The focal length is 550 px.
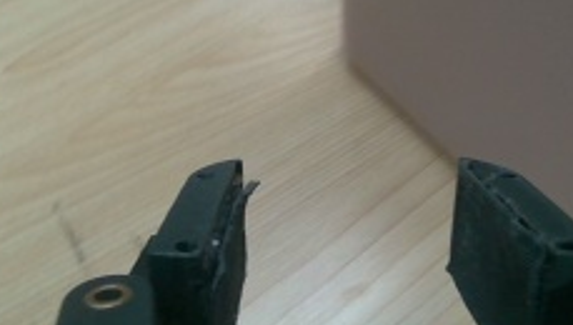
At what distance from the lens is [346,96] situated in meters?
0.235

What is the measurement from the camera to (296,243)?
0.201m

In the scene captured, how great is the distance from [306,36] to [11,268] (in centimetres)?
15.8

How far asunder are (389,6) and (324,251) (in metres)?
0.093

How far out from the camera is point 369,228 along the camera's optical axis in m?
0.202

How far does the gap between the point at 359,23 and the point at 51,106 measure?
0.138 metres

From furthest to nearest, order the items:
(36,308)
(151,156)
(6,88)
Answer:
(6,88) → (151,156) → (36,308)

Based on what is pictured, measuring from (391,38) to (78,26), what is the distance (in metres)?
0.153

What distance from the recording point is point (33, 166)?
0.225 metres

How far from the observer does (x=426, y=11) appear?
184 mm

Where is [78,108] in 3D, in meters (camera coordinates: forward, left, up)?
(0.239, 0.091, 0.023)

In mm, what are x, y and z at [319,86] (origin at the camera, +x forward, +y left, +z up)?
(239, -14, 33)

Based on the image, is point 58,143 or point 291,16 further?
point 291,16

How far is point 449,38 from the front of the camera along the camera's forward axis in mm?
182

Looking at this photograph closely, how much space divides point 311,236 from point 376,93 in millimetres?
72

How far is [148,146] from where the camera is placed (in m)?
0.227

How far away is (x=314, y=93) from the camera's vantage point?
23.7 centimetres

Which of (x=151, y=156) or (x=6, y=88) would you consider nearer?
(x=151, y=156)

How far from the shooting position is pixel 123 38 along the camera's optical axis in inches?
10.21

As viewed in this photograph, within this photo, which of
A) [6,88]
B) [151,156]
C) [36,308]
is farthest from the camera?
[6,88]

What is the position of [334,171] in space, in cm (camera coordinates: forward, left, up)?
(21.6, -1.9, -0.4)

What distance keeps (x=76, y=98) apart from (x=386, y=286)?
0.512ft

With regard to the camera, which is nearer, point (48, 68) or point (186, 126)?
point (186, 126)
